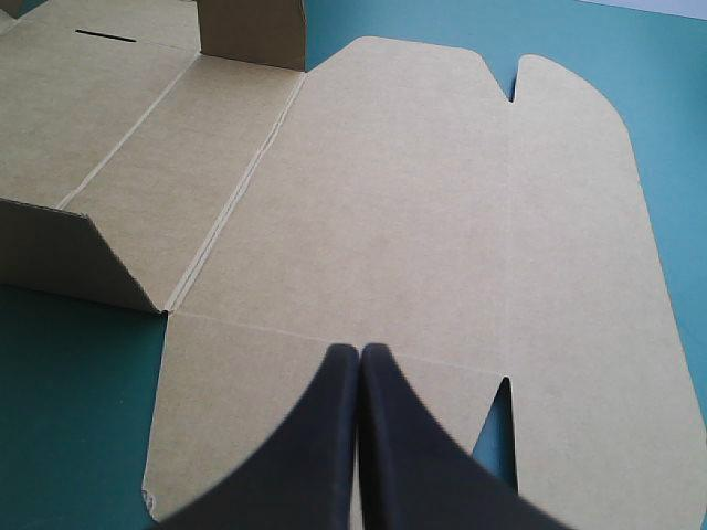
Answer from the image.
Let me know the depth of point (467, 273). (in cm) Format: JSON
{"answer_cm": 33.6}
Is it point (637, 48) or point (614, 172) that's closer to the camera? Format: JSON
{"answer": "point (614, 172)"}
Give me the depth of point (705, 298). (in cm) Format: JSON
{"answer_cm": 33.5}
